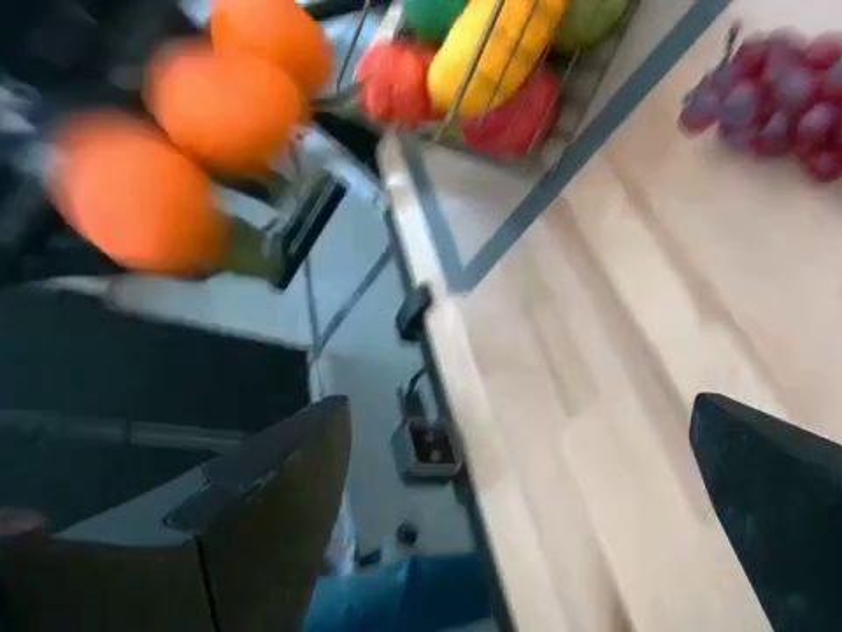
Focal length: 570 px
Tell me the up/down offset of the fruit at (223, 99) relative to the end effector's line of sight in the wrist image. Use inches. Reply in plain English.
It's 2.3 in up.

From the fingertips, how far forward (along the gripper axis) is the fruit at (223, 99)? Use inches. Reply in plain English.
Roughly 3.7 in.

Give me the side offset to the produce at (784, 99), measured from the fingertips. Use inches. Reply in plain English.
5.4 in right, approximately.

Give the along-axis distance from the fingertip plane to the produce at (784, 99). Use inches. Reply in plain English.
The produce at (784, 99): 7.3 in.

Which way is the fruit at (223, 99), left or right of the gripper jaws? Reply in plain English.
For the fruit at (223, 99), it's left.

in the cam frame, jaws up or down toward the produce at (784, 99)
Reply in plain English.
Up from the camera's view.

